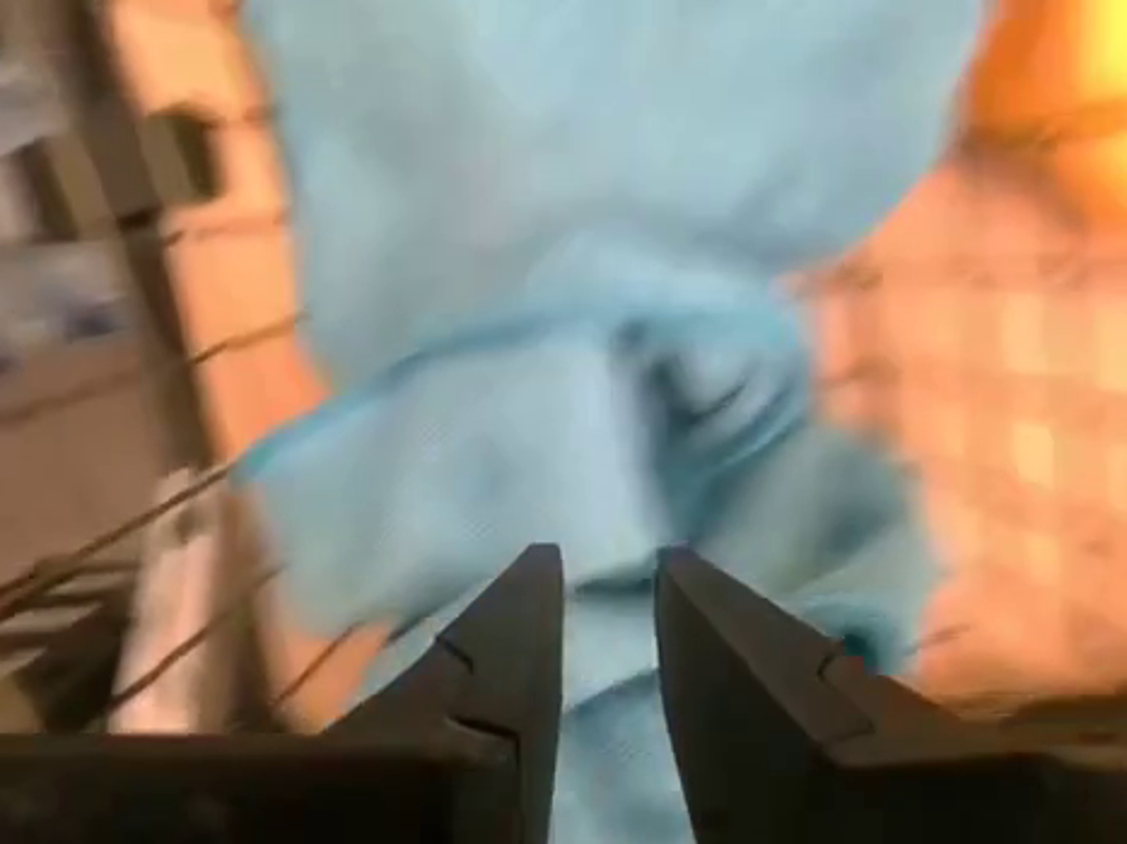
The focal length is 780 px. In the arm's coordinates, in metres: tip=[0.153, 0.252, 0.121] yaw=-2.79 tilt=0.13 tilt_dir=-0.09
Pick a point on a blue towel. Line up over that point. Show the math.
Blue towel: pixel (580, 160)
Going straight down, the gripper lands at: (627, 390)
Error right in the image: about -0.014 m
Error up in the image: about 0.060 m
Image right, in the arm's axes = (cos(yaw), sin(yaw)) = (cos(-2.79), sin(-2.79)) = (-0.939, -0.344)
Image up, in the arm's axes = (-sin(yaw), cos(yaw)) = (0.344, -0.939)
Move = error right * image right + error up * image up = -0.014 * (-0.939, -0.344) + 0.060 * (0.344, -0.939) = (0.034, -0.052) m
Goal = tip + move = (0.153, 0.252) + (0.034, -0.052) = (0.187, 0.200) m
Length of the move = sqrt(0.034^2 + (-0.052)^2) = 0.062 m
Lined up before the move (within 0.02 m)? 0.062 >= 0.02, so no
